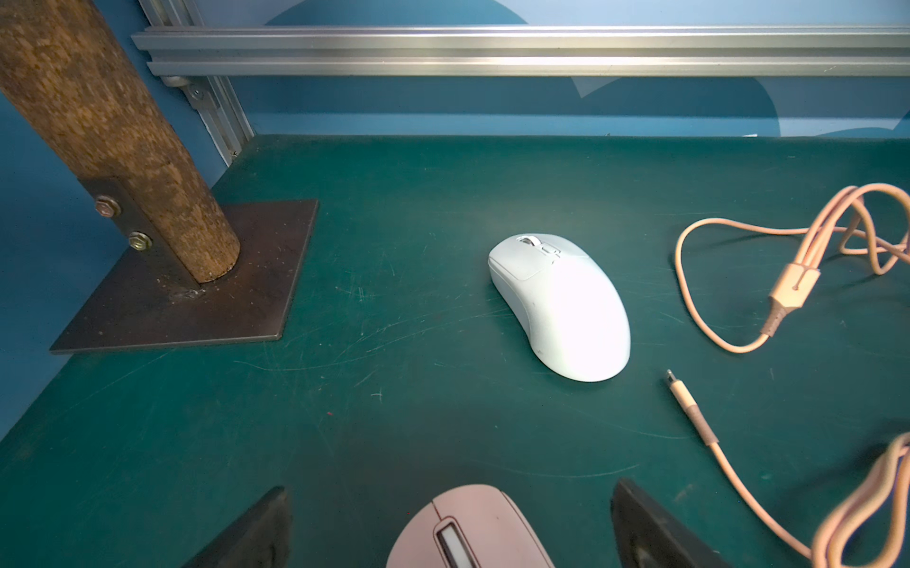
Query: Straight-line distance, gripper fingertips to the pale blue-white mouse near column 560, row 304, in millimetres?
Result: 124 mm
